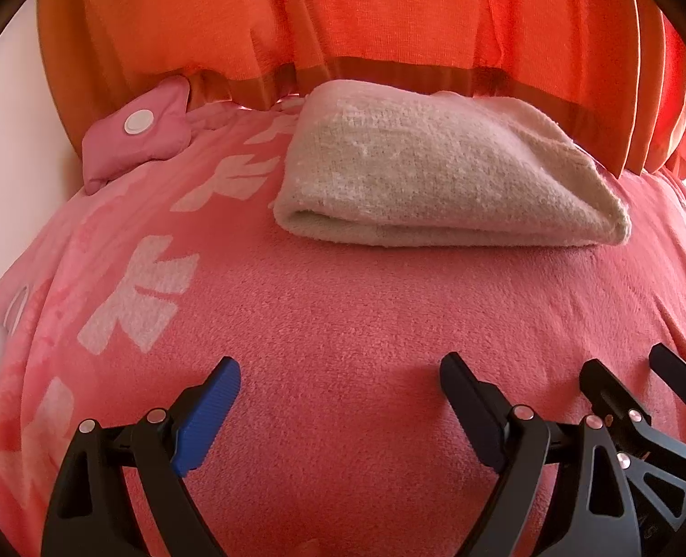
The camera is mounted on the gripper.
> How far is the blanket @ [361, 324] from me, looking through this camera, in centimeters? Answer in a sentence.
The camera sees the blanket @ [361, 324] at a depth of 13.0 cm.
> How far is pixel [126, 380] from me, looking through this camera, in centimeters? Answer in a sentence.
The camera sees pixel [126, 380] at a depth of 10.8 cm.
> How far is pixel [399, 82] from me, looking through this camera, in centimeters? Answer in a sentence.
The camera sees pixel [399, 82] at a depth of 36.1 cm.
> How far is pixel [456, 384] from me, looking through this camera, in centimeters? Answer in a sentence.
The camera sees pixel [456, 384] at a depth of 9.2 cm.
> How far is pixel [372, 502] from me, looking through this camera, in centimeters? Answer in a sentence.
The camera sees pixel [372, 502] at a depth of 7.9 cm.
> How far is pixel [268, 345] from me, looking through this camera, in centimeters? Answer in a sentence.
The camera sees pixel [268, 345] at a depth of 12.4 cm.
